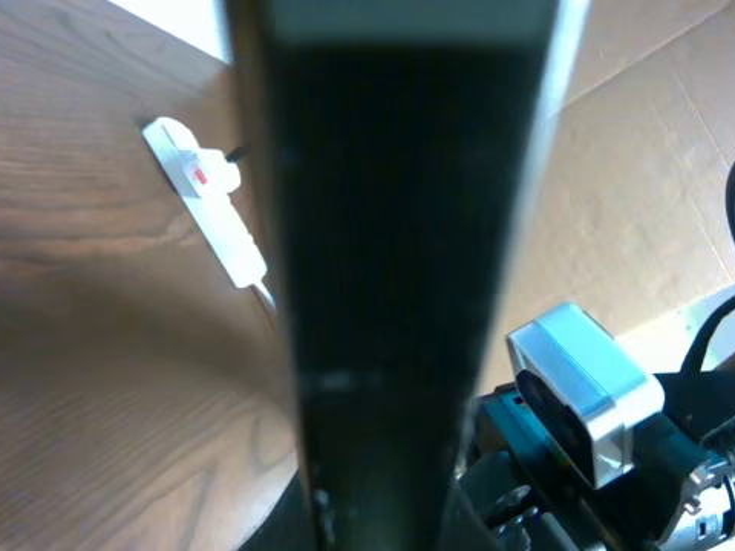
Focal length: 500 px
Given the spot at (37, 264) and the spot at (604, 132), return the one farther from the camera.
spot at (604, 132)

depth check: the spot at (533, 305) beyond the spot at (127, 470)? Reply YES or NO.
YES

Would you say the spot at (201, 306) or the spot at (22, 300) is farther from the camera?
spot at (201, 306)

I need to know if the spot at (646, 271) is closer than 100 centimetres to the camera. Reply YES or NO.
YES

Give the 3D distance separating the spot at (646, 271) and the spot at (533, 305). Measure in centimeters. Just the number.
20.0

